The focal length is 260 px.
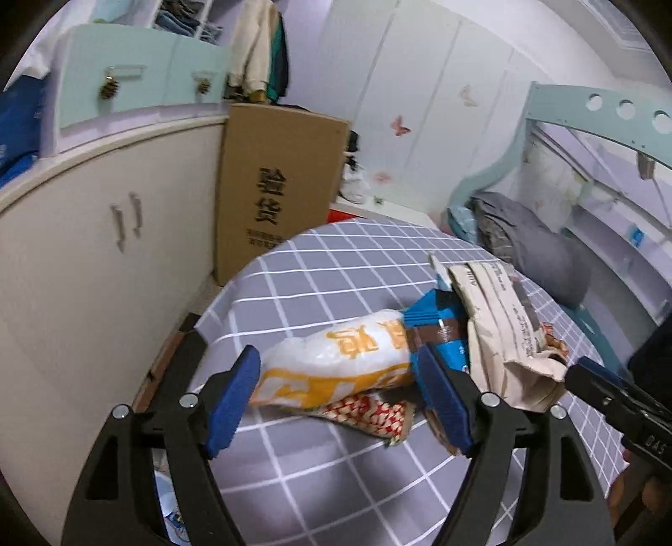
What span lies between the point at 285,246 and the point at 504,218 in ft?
4.580

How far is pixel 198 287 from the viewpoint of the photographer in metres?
1.014

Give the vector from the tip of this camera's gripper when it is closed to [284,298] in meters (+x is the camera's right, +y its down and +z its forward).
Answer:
(-0.044, -0.021, 0.080)

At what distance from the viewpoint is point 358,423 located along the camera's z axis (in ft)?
0.437

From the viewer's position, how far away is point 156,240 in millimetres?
611

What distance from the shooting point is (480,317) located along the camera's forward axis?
148mm

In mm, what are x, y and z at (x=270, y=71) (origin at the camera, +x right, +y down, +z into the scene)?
(-292, -906, 811)

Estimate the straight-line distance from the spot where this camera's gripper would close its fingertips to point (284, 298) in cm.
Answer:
9.3

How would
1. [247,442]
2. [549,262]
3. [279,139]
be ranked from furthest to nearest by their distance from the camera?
[549,262]
[279,139]
[247,442]

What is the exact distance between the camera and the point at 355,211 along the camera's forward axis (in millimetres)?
1357

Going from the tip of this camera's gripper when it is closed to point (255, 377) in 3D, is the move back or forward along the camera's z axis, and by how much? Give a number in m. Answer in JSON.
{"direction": "back", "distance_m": 0.030}

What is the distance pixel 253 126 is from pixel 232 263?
1.974ft

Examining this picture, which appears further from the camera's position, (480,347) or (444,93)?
(444,93)

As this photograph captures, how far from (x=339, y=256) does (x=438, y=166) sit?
5.051 feet

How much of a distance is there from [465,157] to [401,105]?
0.541 m

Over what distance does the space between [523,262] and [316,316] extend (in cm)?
126.1

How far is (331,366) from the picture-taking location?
0.357 feet

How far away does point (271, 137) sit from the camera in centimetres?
78.6

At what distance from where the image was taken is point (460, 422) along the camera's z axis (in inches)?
2.56

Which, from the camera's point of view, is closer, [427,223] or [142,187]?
[142,187]

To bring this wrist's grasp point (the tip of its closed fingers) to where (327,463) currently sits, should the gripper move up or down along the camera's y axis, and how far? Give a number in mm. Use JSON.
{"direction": "down", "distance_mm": 64}

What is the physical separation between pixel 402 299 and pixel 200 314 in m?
1.011

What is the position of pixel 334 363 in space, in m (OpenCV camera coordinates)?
(-0.001, 0.036, 0.110)

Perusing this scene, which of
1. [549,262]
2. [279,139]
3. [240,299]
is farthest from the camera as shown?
[549,262]

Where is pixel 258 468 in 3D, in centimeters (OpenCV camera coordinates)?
(-4.1, 9.7, 10.4)

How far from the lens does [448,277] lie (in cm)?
16.5

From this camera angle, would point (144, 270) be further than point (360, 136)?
No
